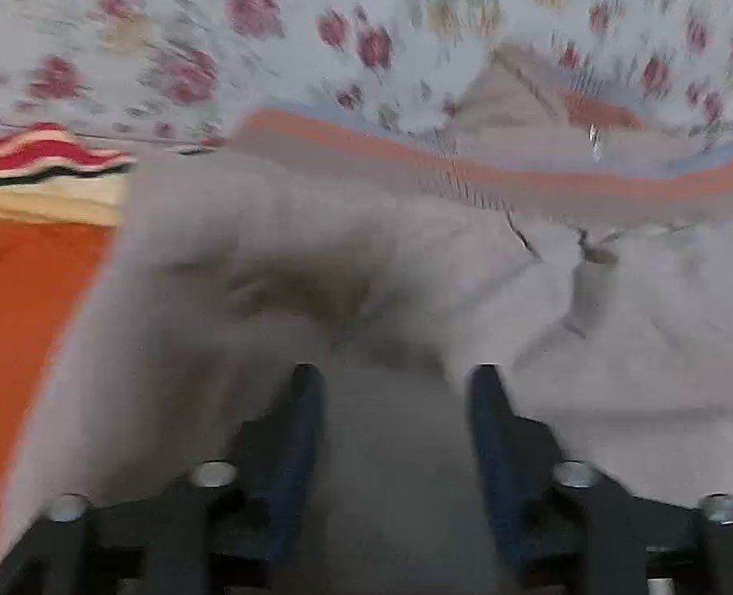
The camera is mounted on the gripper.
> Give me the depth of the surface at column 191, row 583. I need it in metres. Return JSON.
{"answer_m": 0.06}
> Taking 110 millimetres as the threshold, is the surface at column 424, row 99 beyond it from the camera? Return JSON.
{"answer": true}
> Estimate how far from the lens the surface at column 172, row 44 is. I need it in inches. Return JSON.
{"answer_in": 9}
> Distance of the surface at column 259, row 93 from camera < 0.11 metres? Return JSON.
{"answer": false}
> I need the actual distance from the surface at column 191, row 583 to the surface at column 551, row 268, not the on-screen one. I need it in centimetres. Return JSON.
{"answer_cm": 18}
